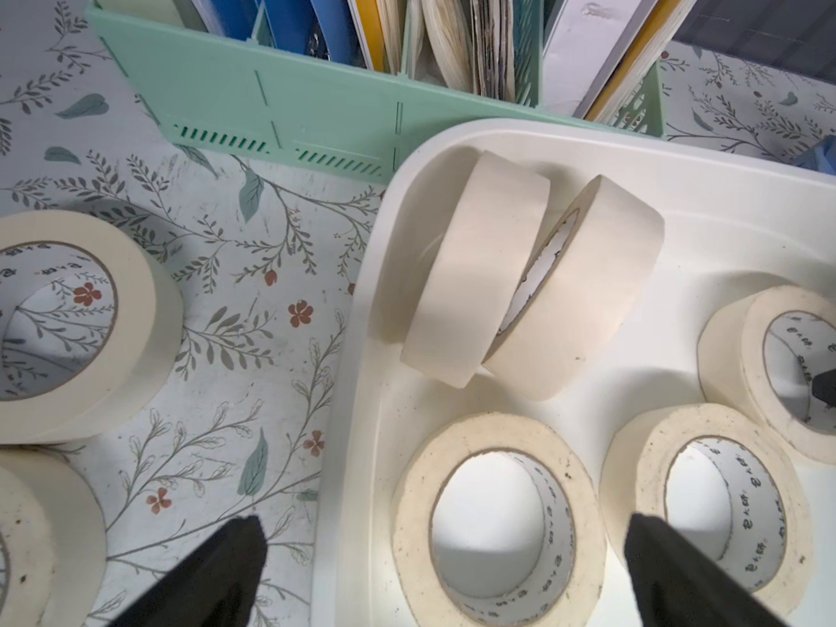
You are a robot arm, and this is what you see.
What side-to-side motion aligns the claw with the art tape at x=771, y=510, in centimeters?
The side-to-side move that centers the gripper on the art tape at x=771, y=510 is 20.4 cm to the right.

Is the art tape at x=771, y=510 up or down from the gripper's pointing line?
In the tool frame, the vertical direction toward the art tape at x=771, y=510 is down.

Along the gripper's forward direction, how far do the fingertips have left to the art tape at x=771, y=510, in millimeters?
Along where the gripper points, the separation between its tips and the art tape at x=771, y=510 is 99 mm.

